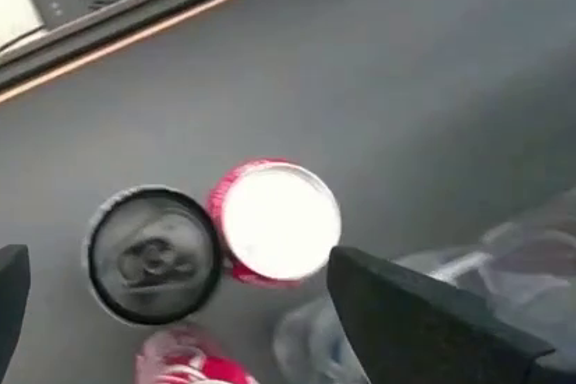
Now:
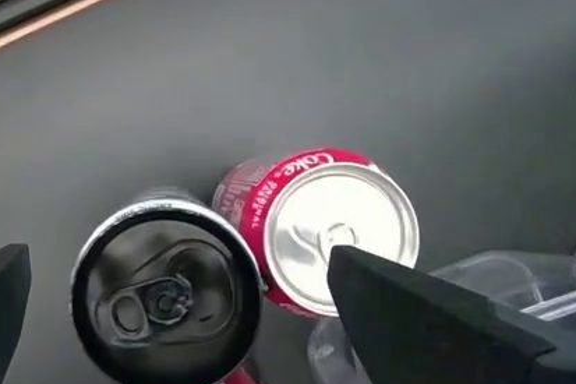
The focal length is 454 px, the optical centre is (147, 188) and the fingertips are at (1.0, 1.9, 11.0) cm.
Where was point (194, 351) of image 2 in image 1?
[175, 293]
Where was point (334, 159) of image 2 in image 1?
[269, 162]
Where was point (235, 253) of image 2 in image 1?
[202, 219]
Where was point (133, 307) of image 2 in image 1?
[132, 263]
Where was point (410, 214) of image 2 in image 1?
[330, 200]
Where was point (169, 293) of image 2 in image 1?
[156, 247]
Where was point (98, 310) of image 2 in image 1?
[106, 266]
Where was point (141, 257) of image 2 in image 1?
[137, 225]
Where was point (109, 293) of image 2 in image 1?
[116, 255]
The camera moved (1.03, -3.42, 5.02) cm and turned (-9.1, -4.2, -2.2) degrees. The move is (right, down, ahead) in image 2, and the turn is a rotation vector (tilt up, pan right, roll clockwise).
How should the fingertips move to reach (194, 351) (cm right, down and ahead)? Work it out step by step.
Same point in image 1: (175, 293)
Lens distortion: small
Without the rotation = (175, 293) rotated by (9.1, 4.2, 2.2) degrees = (205, 221)
Disparity in y = 221 - 351 = -130 px
Pixels from centre = 221 - 188 = 33 px
Depth = (focal length * move down - pixels from centre * move ahead) / disparity = (454 * (-3.42) - 33 * 5.02) / (-130) = (-1552.68 - 165.66) / (-130) = -1718.34 / (-130) = 13.2 cm
Right of the camera = (x - centre x) * depth / focal length = (194 - 147) * 13.2 / 454 = 1.4 cm
Down from the camera = (y - centre y) * depth / focal length = (351 - 188) * 13.2 / 454 = 4.7 cm
Offset = (right, down, depth) - fingertips = (1.4, 4.7, 13.2) - (1.0, 1.9, 11.0) = (0.4, 2.8, 2.2) cm
Between the fingers? no
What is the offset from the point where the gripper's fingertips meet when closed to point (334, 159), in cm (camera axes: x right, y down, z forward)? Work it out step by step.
Same point in image 1: (269, 162)
Lens distortion: small
Without the rotation = (269, 162) rotated by (9.1, 4.2, 2.2) degrees = (311, 93)
Disparity in y = 93 - 159 = -66 px
Pixels from centre = 93 - 188 = -95 px
Depth = (focal length * move down - pixels from centre * move ahead) / disparity = (454 * (-3.42) - (-95) * 5.02) / (-66) = (-1552.68 - (-476.9)) / (-66) = -1075.78 / (-66) = 16.3 cm
Right of the camera = (x - centre x) * depth / focal length = (334 - 147) * 16.3 / 454 = 6.7 cm
Down from the camera = (y - centre y) * depth / focal length = (159 - 188) * 16.3 / 454 = -1.0 cm
Offset = (right, down, depth) - fingertips = (6.7, -1.0, 16.3) - (1.0, 1.9, 11.0) = (5.7, -2.9, 5.3) cm
Between the fingers? no
